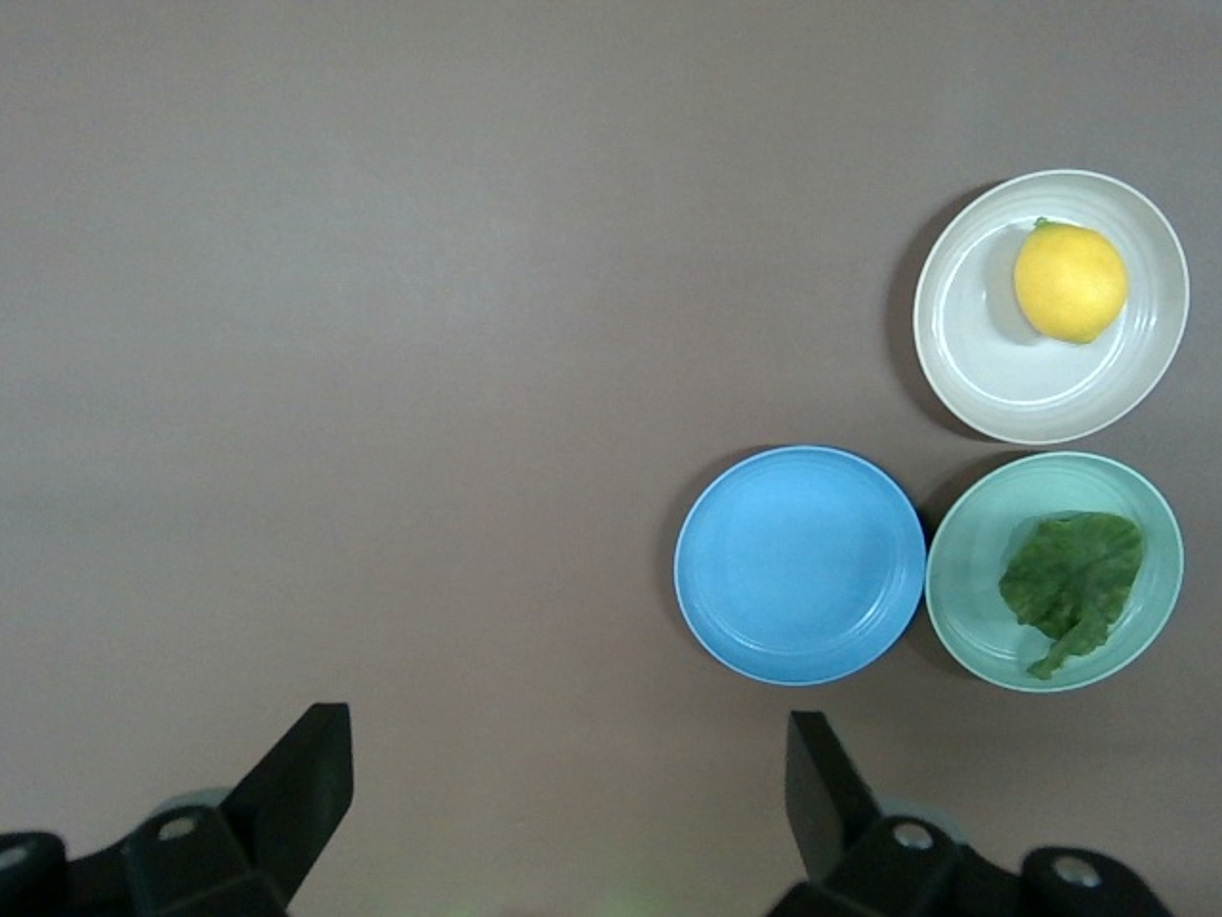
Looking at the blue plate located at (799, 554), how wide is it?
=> 197 mm.
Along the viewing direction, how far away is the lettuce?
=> 575 mm.
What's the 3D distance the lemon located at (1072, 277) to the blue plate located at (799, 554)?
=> 276 mm.
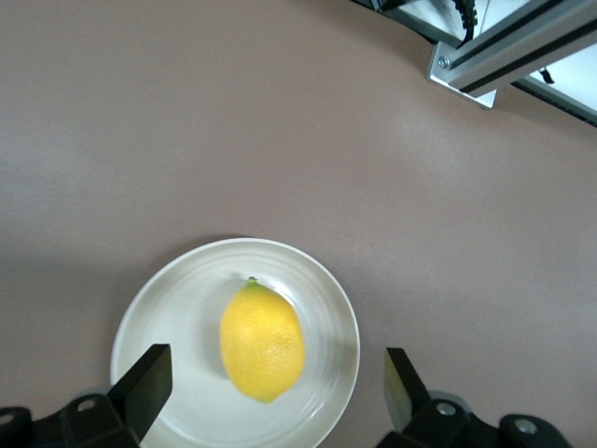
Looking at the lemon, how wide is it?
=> 70 mm.
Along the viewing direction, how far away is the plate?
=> 287 mm.
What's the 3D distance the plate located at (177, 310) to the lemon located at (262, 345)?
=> 81 mm.
